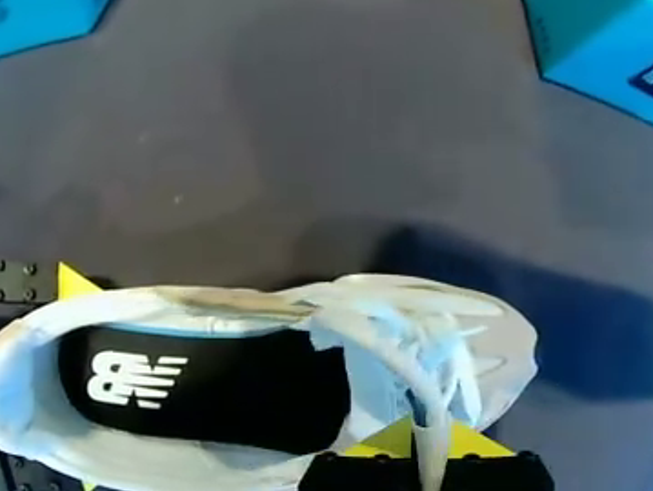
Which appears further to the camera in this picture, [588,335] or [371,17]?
[371,17]

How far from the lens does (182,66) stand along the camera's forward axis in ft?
0.823

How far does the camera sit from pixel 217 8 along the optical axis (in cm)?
26.4

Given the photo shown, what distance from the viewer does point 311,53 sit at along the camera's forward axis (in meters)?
0.265

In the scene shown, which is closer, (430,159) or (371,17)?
(430,159)

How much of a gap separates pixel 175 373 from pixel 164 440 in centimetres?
3.9

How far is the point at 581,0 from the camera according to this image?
0.740 ft

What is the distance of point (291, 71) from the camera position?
0.260 meters

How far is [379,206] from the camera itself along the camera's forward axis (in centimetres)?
24.8

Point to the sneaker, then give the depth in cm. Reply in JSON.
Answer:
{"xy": [241, 393], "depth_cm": 18.1}

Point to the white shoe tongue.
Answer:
(430, 455)

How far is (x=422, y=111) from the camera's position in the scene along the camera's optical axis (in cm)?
26.6

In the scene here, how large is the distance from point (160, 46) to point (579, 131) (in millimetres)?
368

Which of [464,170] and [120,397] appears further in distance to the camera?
[464,170]

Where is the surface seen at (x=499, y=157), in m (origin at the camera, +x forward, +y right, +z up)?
(0.268, 0.129, 0.070)

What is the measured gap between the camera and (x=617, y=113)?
0.303m

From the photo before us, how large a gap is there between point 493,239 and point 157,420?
0.245 metres

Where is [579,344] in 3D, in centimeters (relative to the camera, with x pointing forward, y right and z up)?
(24.6, 19.6, -7.8)

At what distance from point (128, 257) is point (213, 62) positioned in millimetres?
146

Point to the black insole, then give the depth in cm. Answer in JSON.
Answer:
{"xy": [197, 386], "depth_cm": 17.9}
